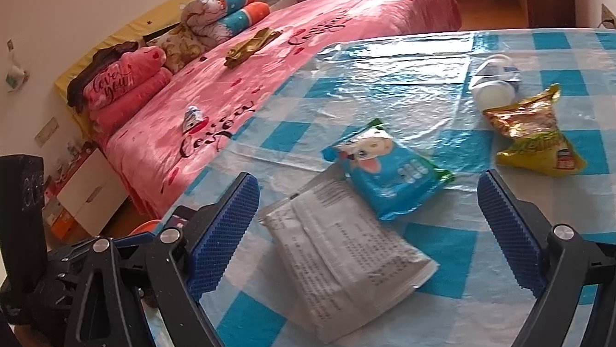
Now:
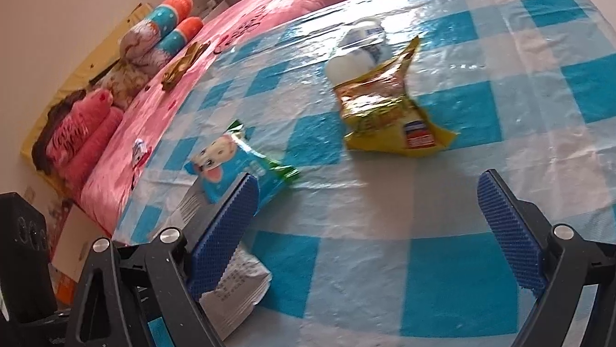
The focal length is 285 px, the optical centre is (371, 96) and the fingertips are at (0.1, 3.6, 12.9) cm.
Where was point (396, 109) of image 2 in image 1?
[554, 138]
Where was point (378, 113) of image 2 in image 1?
[543, 139]
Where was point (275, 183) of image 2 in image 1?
[434, 182]
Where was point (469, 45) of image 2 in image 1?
[583, 99]
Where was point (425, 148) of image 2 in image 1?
[566, 170]
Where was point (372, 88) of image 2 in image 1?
[532, 119]
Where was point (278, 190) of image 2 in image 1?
[438, 189]
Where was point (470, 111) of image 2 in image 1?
[587, 150]
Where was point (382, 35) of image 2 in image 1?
[517, 74]
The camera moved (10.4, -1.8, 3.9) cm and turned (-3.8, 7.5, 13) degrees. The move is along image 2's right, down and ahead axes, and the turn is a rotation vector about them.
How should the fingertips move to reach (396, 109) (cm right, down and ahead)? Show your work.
Same point in image 1: (554, 138)
Lens distortion: too large to triangulate
Depth by eye: about 16.6 cm
Right of the camera = (x - centre x) * depth / focal length = (396 - 371) * 16.6 / 285 = 1.5 cm
Down from the camera = (y - centre y) * depth / focal length = (109 - 96) * 16.6 / 285 = 0.8 cm
From the fingertips = (right, down, depth) - fingertips = (1.5, 0.8, 16.6) - (0.1, 3.6, 12.9) = (1.4, -2.8, 3.7) cm
Between the fingers? no
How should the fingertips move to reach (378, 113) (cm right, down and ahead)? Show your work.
Same point in image 1: (543, 139)
Lens distortion: too large to triangulate
Depth by eye: about 16.8 cm
Right of the camera = (x - centre x) * depth / focal length = (378 - 371) * 16.8 / 285 = 0.4 cm
Down from the camera = (y - centre y) * depth / focal length = (113 - 96) * 16.8 / 285 = 1.0 cm
From the fingertips = (right, down, depth) - fingertips = (0.4, 1.0, 16.8) - (0.1, 3.6, 12.9) = (0.3, -2.6, 3.9) cm
Between the fingers? no
